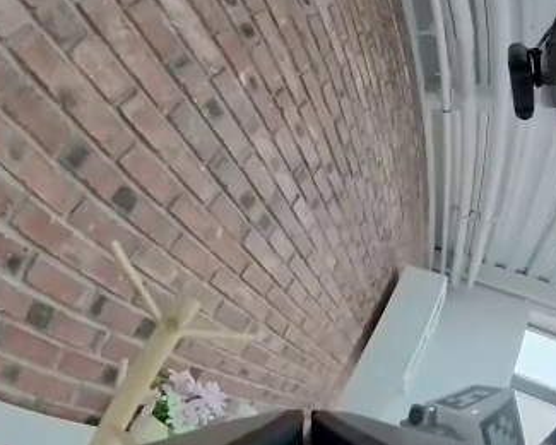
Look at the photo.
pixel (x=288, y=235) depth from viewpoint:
73.9cm
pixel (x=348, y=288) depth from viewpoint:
108.1cm
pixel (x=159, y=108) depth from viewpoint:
44.5cm
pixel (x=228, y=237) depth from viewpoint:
59.3cm
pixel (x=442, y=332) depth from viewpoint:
209.3cm
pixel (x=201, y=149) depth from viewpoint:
51.5cm
